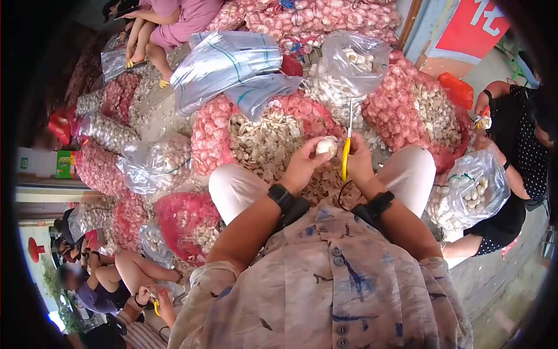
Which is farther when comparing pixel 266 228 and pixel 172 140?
pixel 172 140

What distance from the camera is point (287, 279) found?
179 millimetres

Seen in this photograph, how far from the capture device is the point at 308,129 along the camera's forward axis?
29.68 inches

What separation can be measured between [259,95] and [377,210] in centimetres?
52.9

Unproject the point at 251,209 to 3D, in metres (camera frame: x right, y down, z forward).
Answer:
(-0.076, 0.047, 0.357)

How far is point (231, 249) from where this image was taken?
317 mm

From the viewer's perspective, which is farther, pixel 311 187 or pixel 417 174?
pixel 311 187

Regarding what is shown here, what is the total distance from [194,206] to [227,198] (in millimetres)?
520

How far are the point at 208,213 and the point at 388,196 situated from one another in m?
0.848

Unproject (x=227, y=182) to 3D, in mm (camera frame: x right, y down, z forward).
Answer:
(-166, -8, 461)

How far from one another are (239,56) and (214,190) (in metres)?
0.718

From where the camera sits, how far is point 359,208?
376 mm

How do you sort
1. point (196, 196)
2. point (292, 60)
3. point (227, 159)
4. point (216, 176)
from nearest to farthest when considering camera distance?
point (216, 176) < point (227, 159) < point (292, 60) < point (196, 196)

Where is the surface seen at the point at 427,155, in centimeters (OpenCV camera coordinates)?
(34.8, -7.6, 35.0)

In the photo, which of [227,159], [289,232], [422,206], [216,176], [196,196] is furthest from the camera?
[196,196]

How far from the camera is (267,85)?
23.89 inches

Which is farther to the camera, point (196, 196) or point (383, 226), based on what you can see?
point (196, 196)

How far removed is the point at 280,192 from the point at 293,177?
0.154 ft

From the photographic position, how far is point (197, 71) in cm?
75.7

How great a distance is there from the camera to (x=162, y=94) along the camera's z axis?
1083 mm

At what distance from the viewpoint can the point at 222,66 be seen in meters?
0.747

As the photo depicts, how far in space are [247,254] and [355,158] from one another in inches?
12.28

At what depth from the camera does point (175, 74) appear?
2.468 feet
